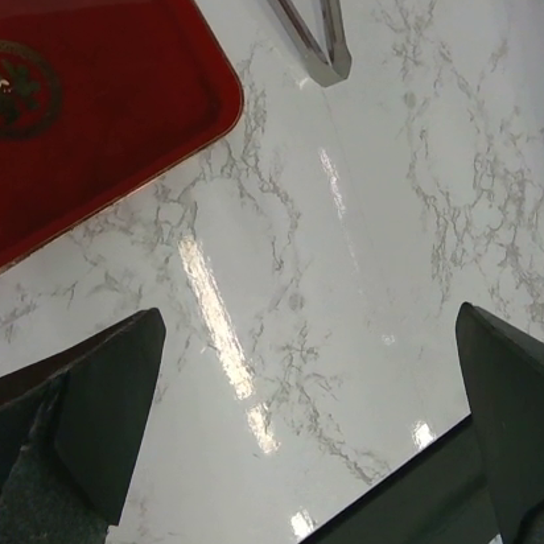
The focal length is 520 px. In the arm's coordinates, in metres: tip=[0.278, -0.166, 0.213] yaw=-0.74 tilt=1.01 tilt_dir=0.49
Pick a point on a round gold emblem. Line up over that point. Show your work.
Round gold emblem: at (5, 83)
Where the gripper would land: (156, 296)
Error right in the picture ≈ -0.086 m
Error up in the picture ≈ 0.119 m
Picture right, in the arm's axes = (cos(yaw), sin(yaw)) = (cos(-0.74), sin(-0.74)) = (0.738, -0.674)
Picture up, in the arm's axes = (-sin(yaw), cos(yaw)) = (0.674, 0.738)
Move = error right × picture right + error up × picture up = -0.086 × (0.738, -0.674) + 0.119 × (0.674, 0.738) = (0.017, 0.146) m
Target = tip + move = (0.278, -0.166) + (0.017, 0.146) = (0.295, -0.020) m
Length of the move = √(0.017² + 0.146²) = 0.147 m
Lined up already (within 0.02 m)? 0.147 ≥ 0.02, so no
